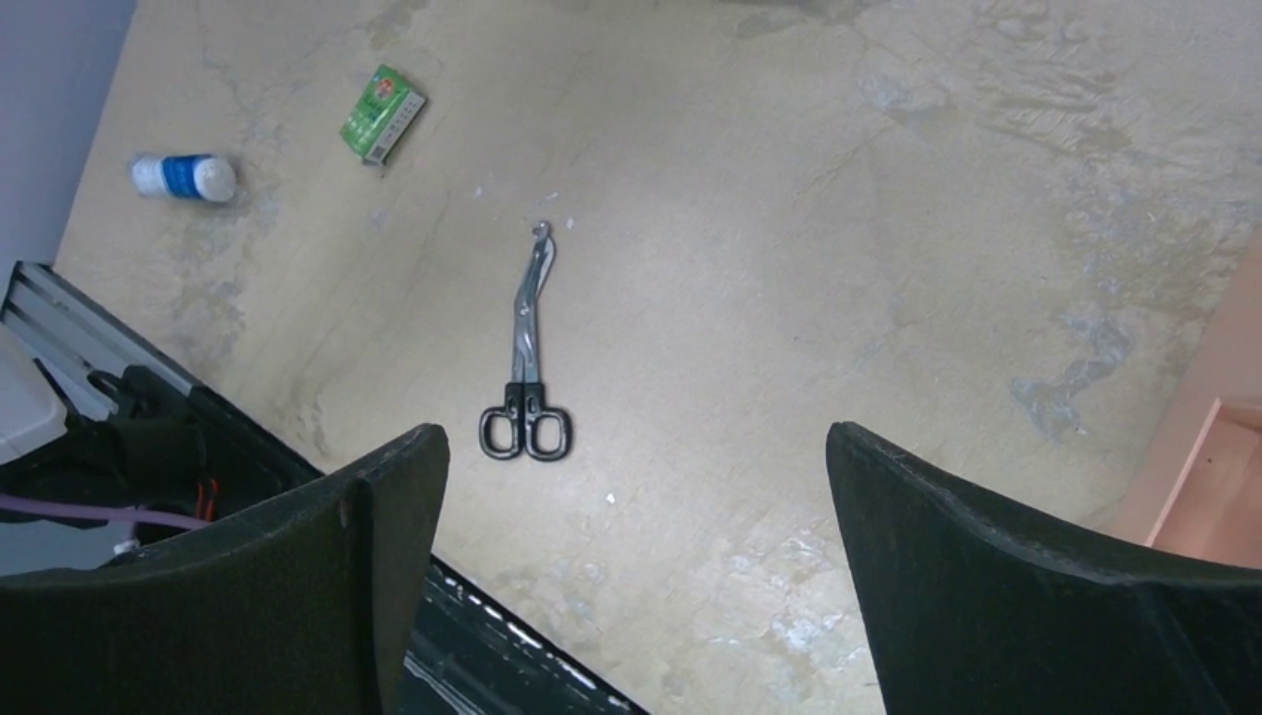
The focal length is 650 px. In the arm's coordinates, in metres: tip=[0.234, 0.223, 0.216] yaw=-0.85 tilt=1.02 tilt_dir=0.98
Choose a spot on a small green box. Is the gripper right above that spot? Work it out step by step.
Small green box: pixel (387, 107)
Going straight down, the gripper lands at: (790, 424)
Gap right in the image ≈ -0.251 m
Gap up in the image ≈ 0.205 m
Image right, in the arm's axes = (cos(yaw), sin(yaw)) = (cos(-0.85), sin(-0.85)) = (0.660, -0.751)
Image up, in the arm's axes = (-sin(yaw), cos(yaw)) = (0.751, 0.660)
Move = gap right × image right + gap up × image up = -0.251 × (0.660, -0.751) + 0.205 × (0.751, 0.660) = (-0.012, 0.324) m
Goal = tip + move = (0.234, 0.223) + (-0.012, 0.324) = (0.222, 0.547) m
Length of the move = √((-0.012)² + 0.324²) = 0.324 m
Lined up (within 0.02 m)? 0.324 ≥ 0.02, so no
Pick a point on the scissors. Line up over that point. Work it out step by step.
Scissors: pixel (523, 410)
Going straight down, the gripper lands at: (790, 424)
Gap right in the image ≈ -0.160 m
Gap up in the image ≈ 0.007 m
Image right, in the arm's axes = (cos(yaw), sin(yaw)) = (cos(-0.85), sin(-0.85)) = (0.660, -0.751)
Image up, in the arm's axes = (-sin(yaw), cos(yaw)) = (0.751, 0.660)
Move = gap right × image right + gap up × image up = -0.160 × (0.660, -0.751) + 0.007 × (0.751, 0.660) = (-0.100, 0.125) m
Goal = tip + move = (0.234, 0.223) + (-0.100, 0.125) = (0.134, 0.348) m
Length of the move = √((-0.100)² + 0.125²) = 0.160 m
Lined up before the move (within 0.02 m)? 0.160 ≥ 0.02, so no
